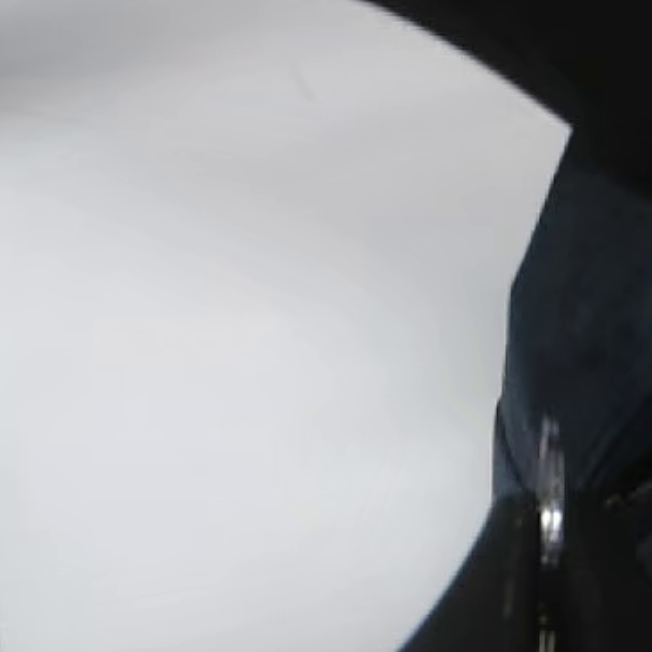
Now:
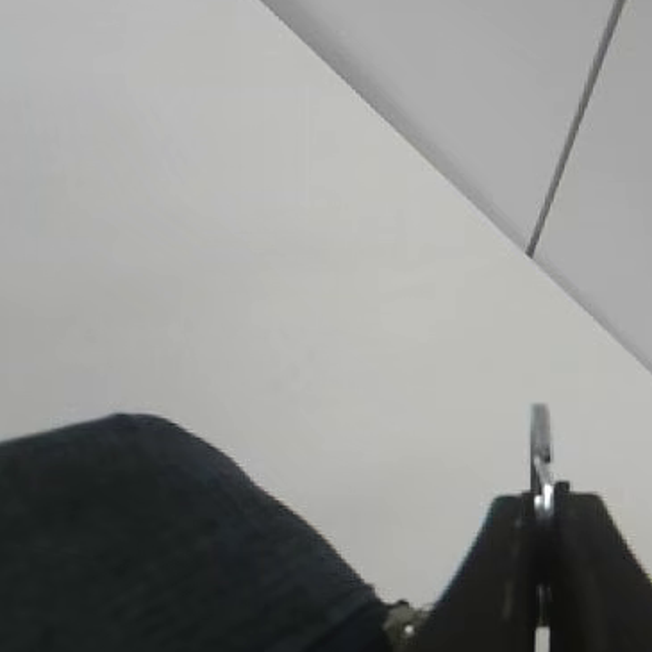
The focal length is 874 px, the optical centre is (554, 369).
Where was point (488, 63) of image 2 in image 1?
out of view
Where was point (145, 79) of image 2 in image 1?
out of view
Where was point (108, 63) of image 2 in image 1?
out of view
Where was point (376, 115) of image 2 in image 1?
out of view
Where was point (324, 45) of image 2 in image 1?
out of view
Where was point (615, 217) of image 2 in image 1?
out of view
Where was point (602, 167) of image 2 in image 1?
out of view
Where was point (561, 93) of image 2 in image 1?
out of view
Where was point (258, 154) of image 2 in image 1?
out of view
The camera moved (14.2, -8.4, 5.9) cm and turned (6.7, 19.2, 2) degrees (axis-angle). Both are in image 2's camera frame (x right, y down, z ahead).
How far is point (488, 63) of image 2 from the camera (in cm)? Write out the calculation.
Same point in image 1: out of view, so can't triangulate
Estimated depth ≈ 52.5 cm
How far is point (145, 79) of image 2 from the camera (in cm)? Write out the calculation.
Same point in image 1: out of view, so can't triangulate
Estimated depth ≈ 56.8 cm
